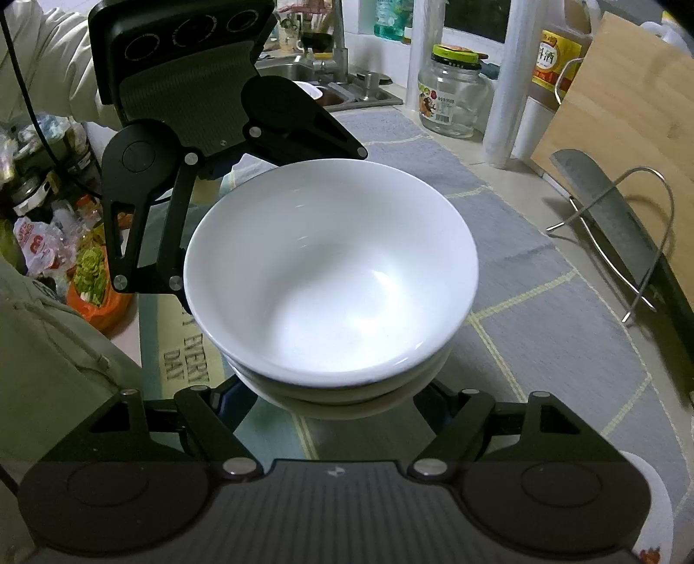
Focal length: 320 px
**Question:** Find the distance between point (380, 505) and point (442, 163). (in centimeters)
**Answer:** around 42.6 centimeters

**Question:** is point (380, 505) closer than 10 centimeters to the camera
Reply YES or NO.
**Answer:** YES

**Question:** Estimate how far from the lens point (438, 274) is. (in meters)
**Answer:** around 0.120 meters

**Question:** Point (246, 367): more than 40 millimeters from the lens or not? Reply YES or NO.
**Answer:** YES

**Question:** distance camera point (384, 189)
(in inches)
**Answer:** around 5.4 inches

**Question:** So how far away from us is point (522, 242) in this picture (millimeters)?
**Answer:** around 302 millimeters

